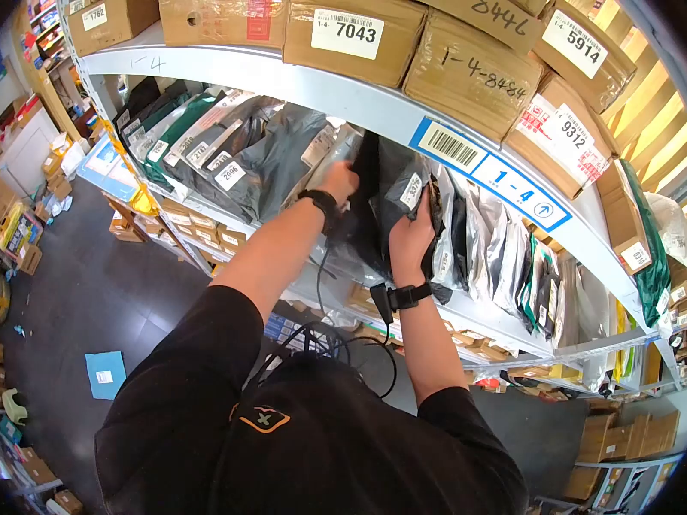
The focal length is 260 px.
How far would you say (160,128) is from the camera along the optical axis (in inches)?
19.81

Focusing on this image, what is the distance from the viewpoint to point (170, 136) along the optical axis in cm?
51.5

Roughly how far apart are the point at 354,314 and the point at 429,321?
539mm

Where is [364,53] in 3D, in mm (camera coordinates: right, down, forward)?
(20, -172, 173)

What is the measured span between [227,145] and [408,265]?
44.8cm

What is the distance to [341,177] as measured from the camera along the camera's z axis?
454mm

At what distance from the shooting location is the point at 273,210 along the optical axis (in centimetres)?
52.4

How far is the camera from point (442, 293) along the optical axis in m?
0.559

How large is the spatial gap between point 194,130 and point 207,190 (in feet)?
0.474

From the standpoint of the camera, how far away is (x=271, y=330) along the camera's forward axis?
4.394ft

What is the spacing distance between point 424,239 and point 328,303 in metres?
0.578

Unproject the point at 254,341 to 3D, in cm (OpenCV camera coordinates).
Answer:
(-10.3, 9.8, 28.3)

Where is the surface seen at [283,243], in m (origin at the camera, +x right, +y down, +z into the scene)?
(-0.076, -0.018, 0.330)

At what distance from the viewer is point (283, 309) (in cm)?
138.4

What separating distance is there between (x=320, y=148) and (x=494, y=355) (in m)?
0.929

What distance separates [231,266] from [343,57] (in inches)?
10.09

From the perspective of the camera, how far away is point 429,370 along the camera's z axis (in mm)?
361

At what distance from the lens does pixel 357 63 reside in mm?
186
